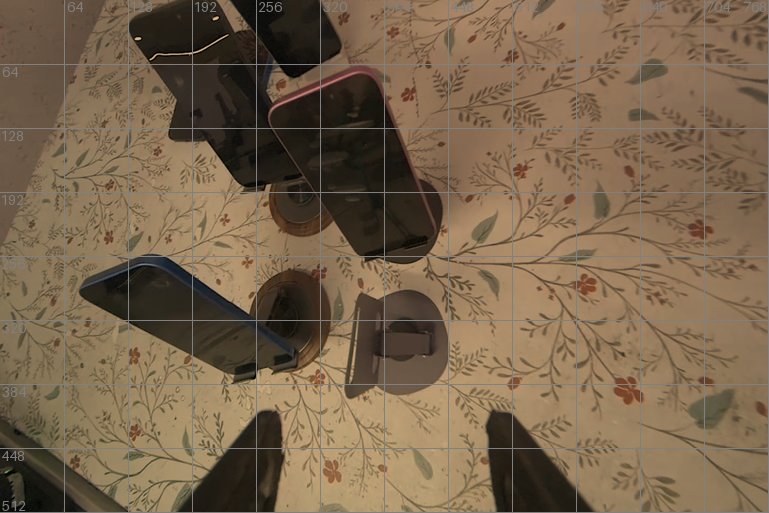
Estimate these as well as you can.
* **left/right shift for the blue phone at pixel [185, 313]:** 5 in to the left
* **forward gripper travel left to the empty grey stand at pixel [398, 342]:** 6 in
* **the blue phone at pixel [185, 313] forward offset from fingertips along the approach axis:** 5 in
